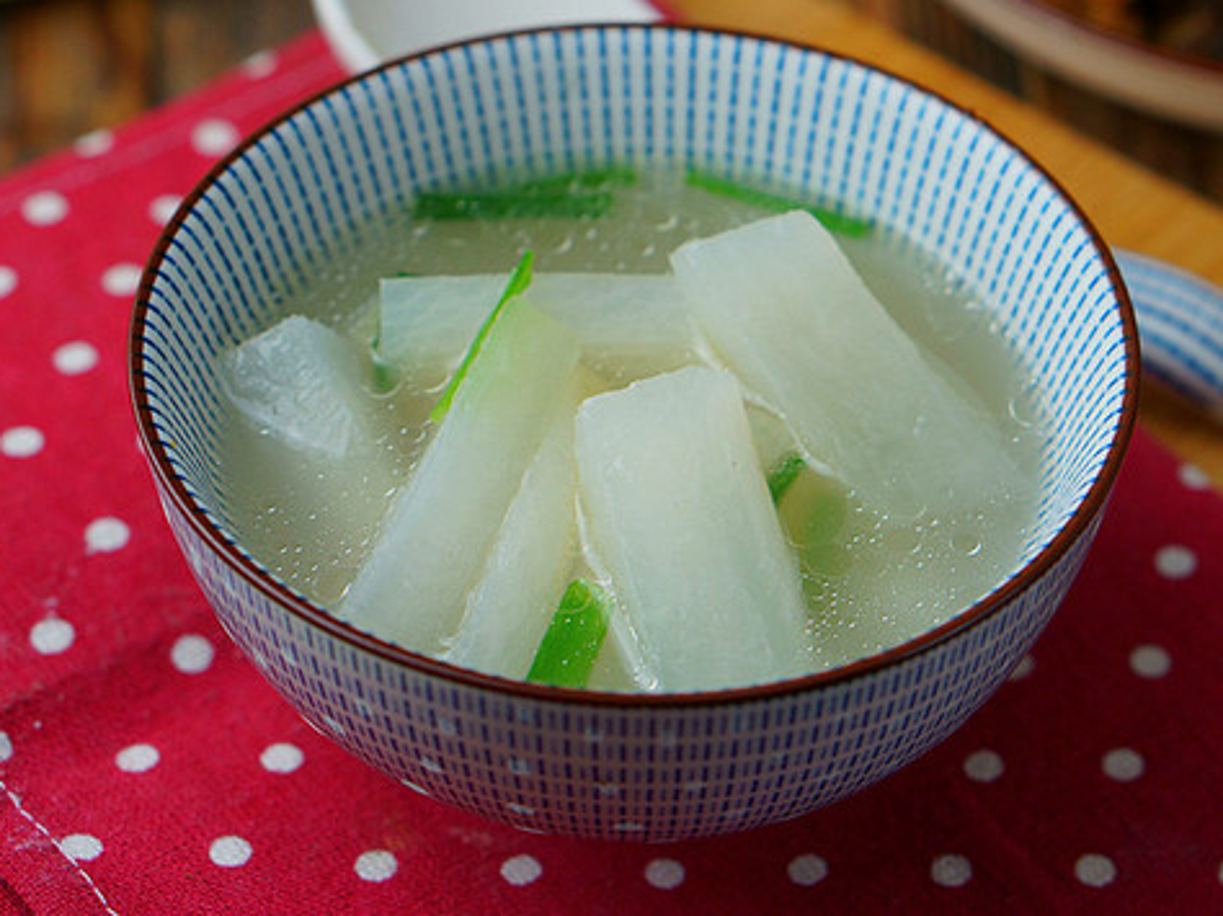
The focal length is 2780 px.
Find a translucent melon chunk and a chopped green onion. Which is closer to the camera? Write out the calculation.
Translucent melon chunk: at (465, 483), depth ≈ 31.4 cm
Chopped green onion: at (530, 197), depth ≈ 36.2 cm
Compare the depths: 31.4 < 36.2
Closer: translucent melon chunk
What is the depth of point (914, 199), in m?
0.359
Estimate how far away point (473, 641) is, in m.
0.302
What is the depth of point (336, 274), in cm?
35.0
